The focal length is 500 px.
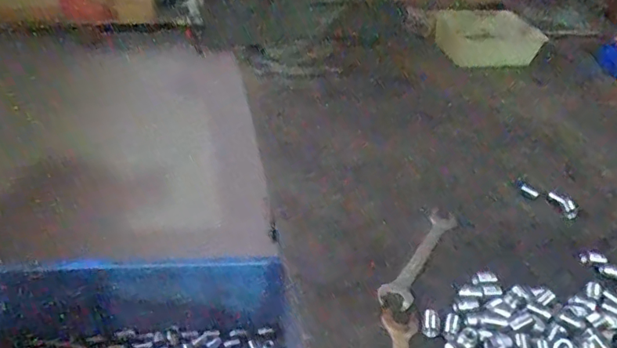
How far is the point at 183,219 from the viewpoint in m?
1.23

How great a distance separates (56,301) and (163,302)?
13.9cm

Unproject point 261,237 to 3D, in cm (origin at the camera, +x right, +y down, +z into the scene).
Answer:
(-12.5, 16.8, 132.4)

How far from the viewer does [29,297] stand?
0.66m

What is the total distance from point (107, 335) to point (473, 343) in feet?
1.65

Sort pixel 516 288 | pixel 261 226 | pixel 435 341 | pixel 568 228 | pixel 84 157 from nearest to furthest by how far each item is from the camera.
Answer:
1. pixel 435 341
2. pixel 516 288
3. pixel 568 228
4. pixel 84 157
5. pixel 261 226

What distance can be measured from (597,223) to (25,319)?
792mm

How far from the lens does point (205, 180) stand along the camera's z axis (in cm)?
114.6

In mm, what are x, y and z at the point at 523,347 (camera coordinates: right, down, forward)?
(205, 165, 478)

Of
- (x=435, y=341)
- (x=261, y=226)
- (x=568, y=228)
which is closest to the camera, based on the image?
(x=435, y=341)

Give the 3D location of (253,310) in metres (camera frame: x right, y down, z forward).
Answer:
(-0.083, 0.205, 0.753)

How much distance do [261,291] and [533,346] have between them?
391 millimetres

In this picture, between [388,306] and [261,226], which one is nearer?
[388,306]

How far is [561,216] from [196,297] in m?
0.53

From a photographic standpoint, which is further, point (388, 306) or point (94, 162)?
point (94, 162)

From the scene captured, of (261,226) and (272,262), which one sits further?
(261,226)

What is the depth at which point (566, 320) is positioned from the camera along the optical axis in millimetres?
519

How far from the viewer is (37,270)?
655 millimetres

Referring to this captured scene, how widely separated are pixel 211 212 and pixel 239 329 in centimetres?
50.4

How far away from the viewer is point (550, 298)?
0.55m

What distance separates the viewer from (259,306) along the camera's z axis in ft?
2.47

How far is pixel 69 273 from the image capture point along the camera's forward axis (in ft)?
2.18

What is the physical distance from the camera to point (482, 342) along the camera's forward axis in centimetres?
50.4
